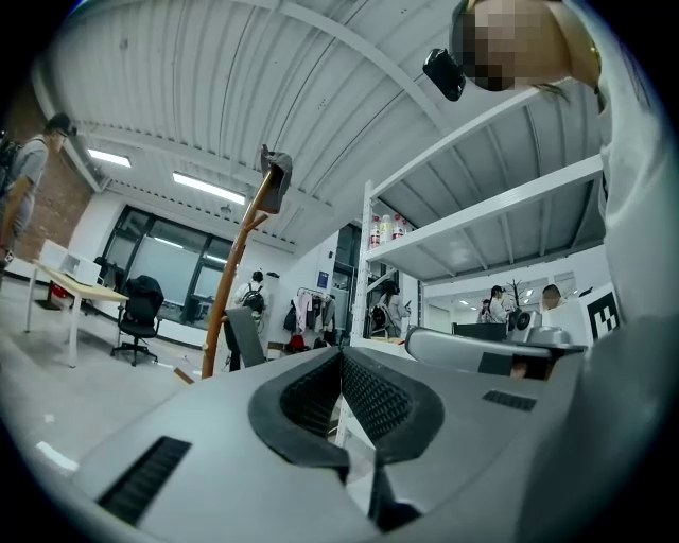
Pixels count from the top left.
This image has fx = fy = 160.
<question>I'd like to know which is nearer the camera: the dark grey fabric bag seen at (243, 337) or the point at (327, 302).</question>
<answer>the dark grey fabric bag seen at (243, 337)</answer>
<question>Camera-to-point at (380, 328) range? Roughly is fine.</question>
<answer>2.2 meters</answer>
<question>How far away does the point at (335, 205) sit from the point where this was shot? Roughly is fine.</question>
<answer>2.5 meters</answer>
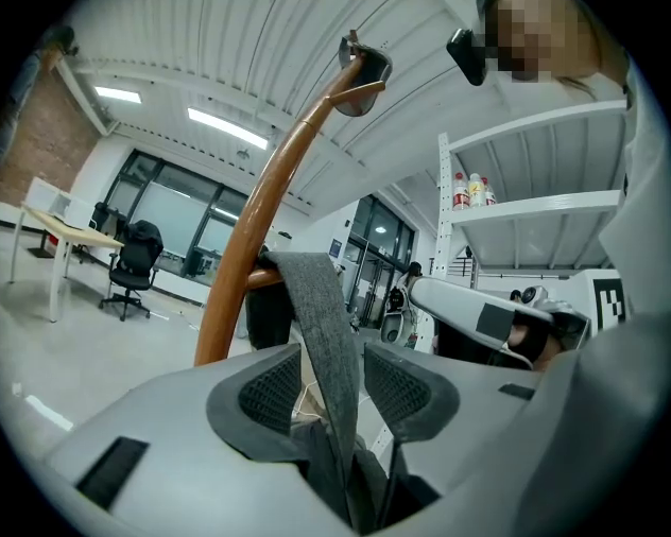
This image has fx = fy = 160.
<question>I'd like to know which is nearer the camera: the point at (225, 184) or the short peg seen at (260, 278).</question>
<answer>the short peg seen at (260, 278)</answer>
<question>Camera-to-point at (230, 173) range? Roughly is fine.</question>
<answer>2.6 meters</answer>
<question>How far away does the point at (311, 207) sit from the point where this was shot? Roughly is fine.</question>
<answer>3.5 meters</answer>
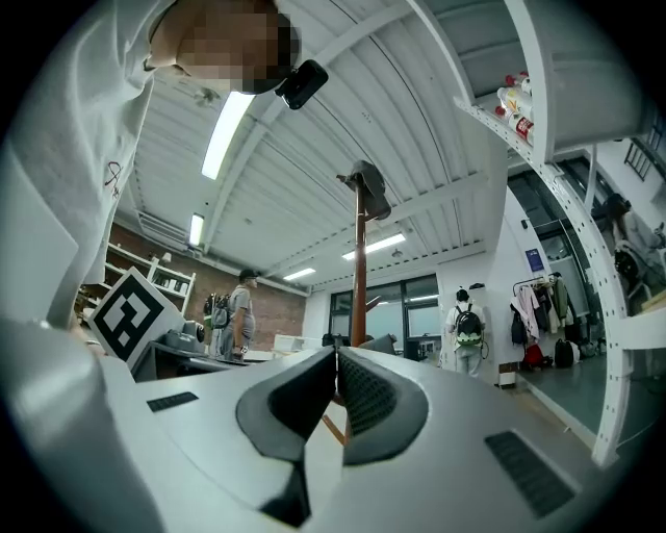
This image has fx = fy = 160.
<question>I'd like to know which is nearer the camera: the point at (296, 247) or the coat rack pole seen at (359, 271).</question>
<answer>the coat rack pole seen at (359, 271)</answer>
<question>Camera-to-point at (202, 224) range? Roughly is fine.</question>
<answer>2.2 meters</answer>
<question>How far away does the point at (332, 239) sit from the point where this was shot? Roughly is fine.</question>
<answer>2.9 meters</answer>
